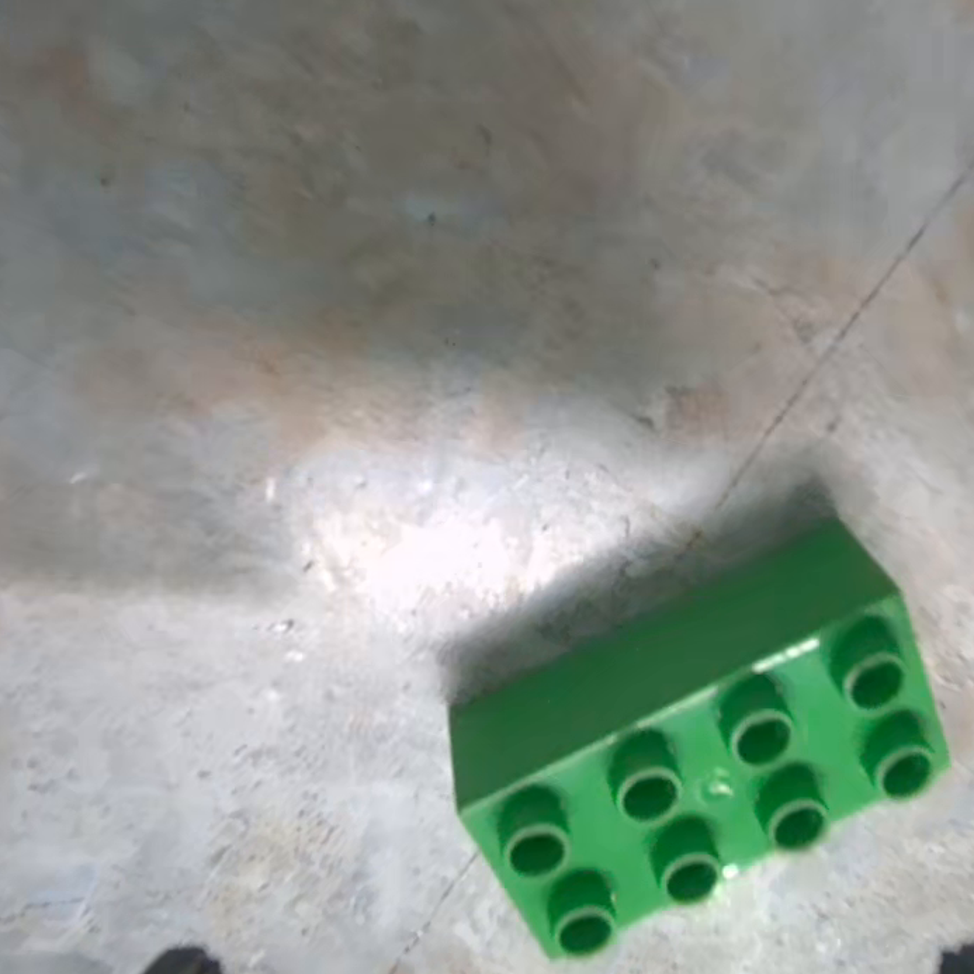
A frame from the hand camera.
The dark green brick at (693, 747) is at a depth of 4.9 in.
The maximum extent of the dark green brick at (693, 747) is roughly 2.4 in.
